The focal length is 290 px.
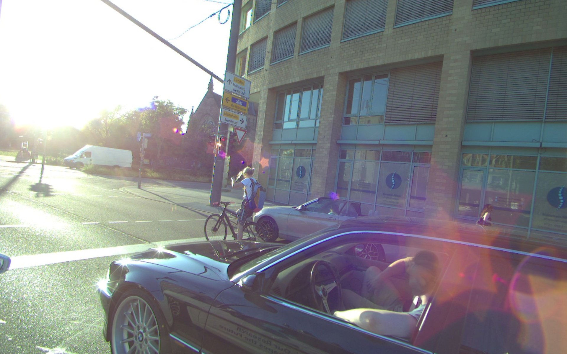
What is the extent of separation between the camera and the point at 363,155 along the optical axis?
14.7 metres

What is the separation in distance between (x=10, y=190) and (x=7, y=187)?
113cm

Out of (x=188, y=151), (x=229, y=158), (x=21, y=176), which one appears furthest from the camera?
(x=188, y=151)

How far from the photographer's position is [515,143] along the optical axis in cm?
1012

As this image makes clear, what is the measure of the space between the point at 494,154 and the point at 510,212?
6.83 ft

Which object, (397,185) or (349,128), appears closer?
(397,185)

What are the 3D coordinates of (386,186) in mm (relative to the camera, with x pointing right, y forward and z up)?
(4592, 13155, -82)

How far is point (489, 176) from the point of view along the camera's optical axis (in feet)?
35.2

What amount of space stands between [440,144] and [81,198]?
1384 cm

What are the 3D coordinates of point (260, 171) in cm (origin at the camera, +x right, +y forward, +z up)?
(-158, 1846, 81)

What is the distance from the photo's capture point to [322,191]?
47.3ft

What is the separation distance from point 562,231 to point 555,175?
70.4 inches

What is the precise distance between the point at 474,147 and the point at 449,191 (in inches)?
76.3

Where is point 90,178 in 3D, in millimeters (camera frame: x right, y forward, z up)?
(-14274, 21444, 470)

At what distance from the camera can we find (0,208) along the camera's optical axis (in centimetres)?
719

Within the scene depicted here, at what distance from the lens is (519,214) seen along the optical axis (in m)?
10.2

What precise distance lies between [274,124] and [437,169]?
10.6 meters

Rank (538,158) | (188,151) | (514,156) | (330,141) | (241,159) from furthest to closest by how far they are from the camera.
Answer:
(241,159) > (188,151) > (330,141) > (514,156) > (538,158)

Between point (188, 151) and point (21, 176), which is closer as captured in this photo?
point (21, 176)

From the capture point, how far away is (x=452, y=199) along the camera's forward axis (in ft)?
35.3

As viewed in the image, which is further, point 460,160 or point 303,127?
point 303,127

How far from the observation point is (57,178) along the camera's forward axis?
17669mm

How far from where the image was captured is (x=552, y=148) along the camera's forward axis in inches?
382
